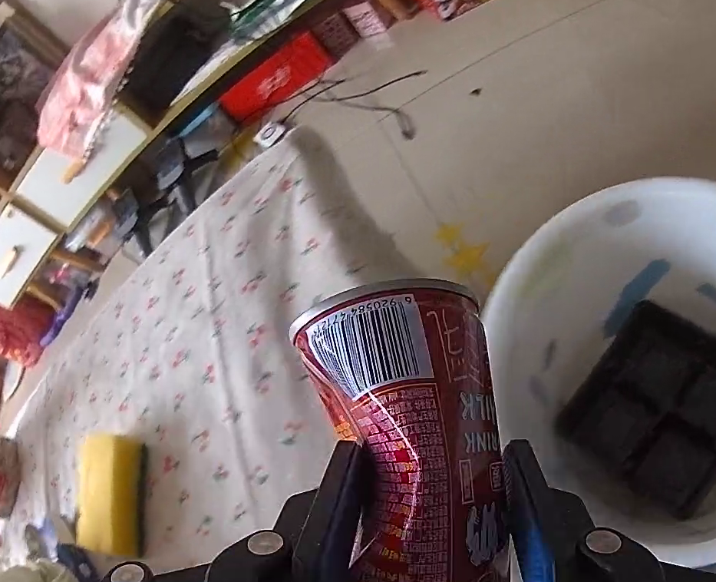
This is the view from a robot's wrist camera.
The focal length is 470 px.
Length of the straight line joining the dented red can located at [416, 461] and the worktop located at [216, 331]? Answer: 248 mm
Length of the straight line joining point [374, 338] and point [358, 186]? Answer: 730 mm
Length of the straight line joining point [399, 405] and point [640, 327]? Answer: 266 mm
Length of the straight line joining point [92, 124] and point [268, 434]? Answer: 1024 mm
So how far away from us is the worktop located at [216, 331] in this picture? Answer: 313 mm
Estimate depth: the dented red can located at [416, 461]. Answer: 91 mm
